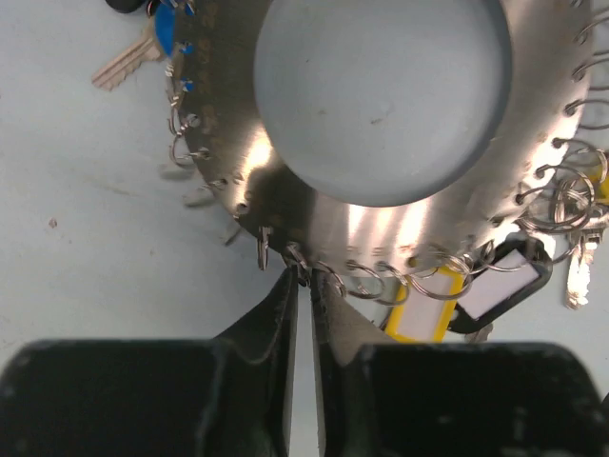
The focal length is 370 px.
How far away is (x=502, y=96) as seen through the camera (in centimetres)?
13.2

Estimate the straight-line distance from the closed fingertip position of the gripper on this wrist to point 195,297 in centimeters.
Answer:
5.1

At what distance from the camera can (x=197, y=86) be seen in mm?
132

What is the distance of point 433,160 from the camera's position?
0.460ft

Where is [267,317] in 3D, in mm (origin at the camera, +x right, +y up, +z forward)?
(-10, -22, 94)

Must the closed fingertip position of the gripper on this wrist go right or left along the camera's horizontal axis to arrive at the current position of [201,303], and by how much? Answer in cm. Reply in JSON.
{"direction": "left", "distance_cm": 4.5}

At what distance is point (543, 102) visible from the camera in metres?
0.129

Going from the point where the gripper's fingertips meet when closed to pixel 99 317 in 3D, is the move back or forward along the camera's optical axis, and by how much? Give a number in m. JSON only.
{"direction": "forward", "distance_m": 0.023}

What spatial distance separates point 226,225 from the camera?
155 millimetres

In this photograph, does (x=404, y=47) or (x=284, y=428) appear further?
(x=404, y=47)

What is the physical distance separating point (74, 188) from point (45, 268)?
0.042 meters

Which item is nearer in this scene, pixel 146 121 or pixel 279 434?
pixel 279 434

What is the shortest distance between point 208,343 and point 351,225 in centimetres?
11.1

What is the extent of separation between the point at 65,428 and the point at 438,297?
0.137 m

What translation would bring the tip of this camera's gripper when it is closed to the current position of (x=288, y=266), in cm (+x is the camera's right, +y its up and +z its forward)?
(-0.6, 0.4, -0.1)

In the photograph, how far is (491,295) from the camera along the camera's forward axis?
14.9cm

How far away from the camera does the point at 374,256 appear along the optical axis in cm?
14.4

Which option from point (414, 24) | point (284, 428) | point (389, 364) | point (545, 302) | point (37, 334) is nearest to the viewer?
point (389, 364)

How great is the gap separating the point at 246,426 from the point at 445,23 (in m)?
0.140

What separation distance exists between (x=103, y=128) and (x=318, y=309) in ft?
0.388

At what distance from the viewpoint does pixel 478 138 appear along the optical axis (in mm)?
137

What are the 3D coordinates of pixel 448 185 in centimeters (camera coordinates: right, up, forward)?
(5.2, 1.7, 13.8)

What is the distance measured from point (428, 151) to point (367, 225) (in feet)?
0.117

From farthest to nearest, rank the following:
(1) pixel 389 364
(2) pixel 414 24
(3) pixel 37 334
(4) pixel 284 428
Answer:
(3) pixel 37 334
(2) pixel 414 24
(4) pixel 284 428
(1) pixel 389 364

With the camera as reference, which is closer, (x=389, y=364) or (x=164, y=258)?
(x=389, y=364)

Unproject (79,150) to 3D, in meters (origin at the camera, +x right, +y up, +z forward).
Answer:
(-0.095, 0.034, 0.154)

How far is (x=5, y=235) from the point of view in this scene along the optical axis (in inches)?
6.58
